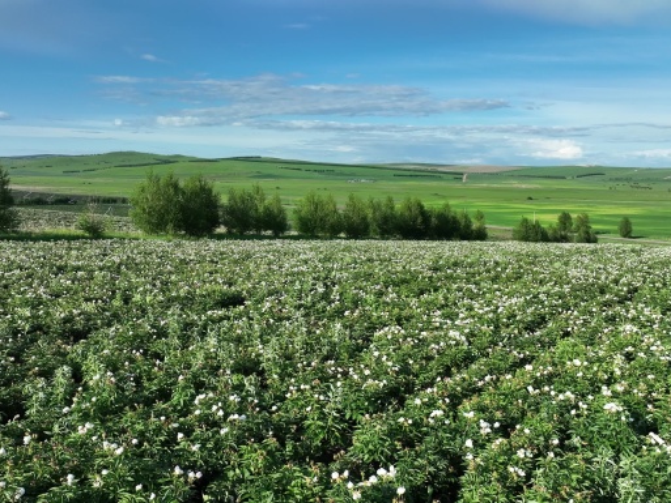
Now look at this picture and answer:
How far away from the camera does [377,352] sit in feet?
41.1

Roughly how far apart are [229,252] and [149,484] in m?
26.6

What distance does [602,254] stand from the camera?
125 feet

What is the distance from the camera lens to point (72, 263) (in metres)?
25.1

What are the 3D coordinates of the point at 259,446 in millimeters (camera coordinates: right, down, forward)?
(-1281, 3279, 7990)

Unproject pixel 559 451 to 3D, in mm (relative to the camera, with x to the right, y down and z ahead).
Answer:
(3575, 3212, 7869)

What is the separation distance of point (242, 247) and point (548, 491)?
32603 millimetres

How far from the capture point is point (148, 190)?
65.6 metres

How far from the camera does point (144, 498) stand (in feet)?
21.5

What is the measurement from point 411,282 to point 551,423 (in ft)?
46.0

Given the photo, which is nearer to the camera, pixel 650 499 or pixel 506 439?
pixel 650 499

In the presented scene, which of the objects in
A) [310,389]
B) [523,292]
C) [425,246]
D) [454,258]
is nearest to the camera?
[310,389]

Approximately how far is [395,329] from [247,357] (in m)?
4.62

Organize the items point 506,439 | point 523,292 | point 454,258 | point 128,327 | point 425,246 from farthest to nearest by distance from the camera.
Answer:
point 425,246, point 454,258, point 523,292, point 128,327, point 506,439

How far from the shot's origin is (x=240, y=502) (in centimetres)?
707

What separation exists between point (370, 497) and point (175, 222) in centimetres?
6316

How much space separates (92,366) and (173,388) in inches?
101

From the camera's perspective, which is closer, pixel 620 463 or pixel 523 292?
pixel 620 463

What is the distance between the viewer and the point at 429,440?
8.27 meters

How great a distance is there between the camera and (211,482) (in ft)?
24.2

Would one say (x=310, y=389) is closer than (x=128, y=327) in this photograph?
Yes

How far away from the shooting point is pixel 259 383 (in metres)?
11.0

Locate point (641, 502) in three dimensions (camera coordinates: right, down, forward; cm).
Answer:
(418, 344, 678)
